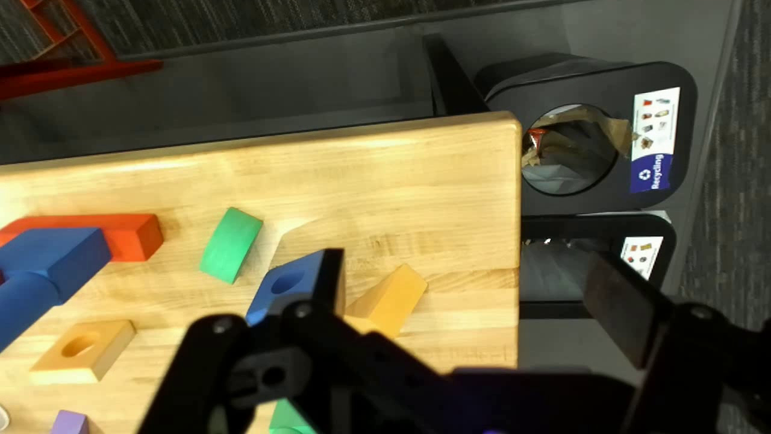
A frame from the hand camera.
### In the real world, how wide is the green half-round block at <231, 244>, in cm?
3.8 centimeters

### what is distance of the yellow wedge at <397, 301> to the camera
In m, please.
0.456 meters

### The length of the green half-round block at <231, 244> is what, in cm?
7.1 centimeters

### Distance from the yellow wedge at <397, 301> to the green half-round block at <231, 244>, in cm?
17.5 centimeters

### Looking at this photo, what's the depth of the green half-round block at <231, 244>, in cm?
43.0 centimeters

